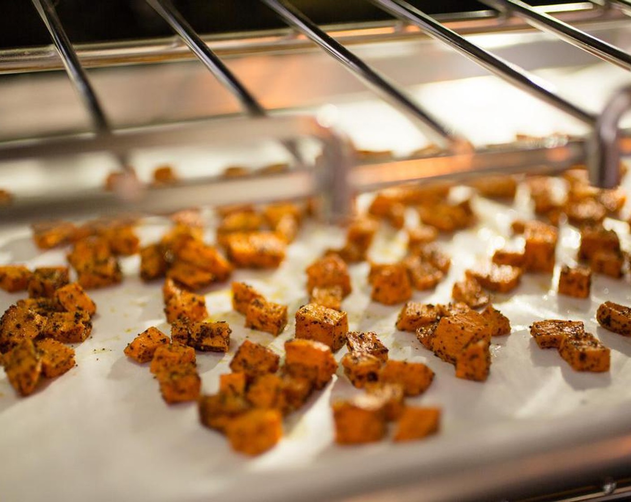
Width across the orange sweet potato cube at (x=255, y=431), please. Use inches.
0.7 in.

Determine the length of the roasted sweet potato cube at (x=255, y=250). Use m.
0.023 m.

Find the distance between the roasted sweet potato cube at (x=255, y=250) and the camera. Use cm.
41.8 cm.

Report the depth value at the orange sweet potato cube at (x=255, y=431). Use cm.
31.1 cm.

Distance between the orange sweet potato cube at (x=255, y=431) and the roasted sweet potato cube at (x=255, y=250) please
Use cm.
12.0 cm.

